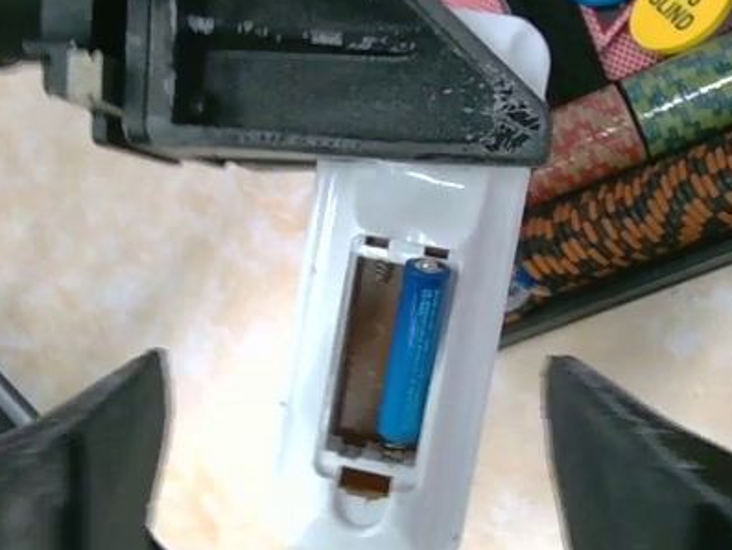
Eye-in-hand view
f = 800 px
The point at (246, 80) closer than the point at (284, 342)?
(1) Yes
(2) No
Answer: 1
The point at (731, 364) closer than the point at (371, 8)?
(1) No
(2) Yes
Answer: 1
The point at (15, 93) closer than the point at (531, 525)?
(1) No
(2) Yes
Answer: 1
Could you estimate how far the point at (714, 334) is from the camera?
(1) 35.7 centimetres
(2) 23.7 centimetres
(3) 53.9 centimetres
(4) 81.3 centimetres
Answer: 1
Can you measure the point at (15, 93) to the point at (531, 525)?
(1) 48.4 centimetres
(2) 22.0 centimetres
Answer: 1
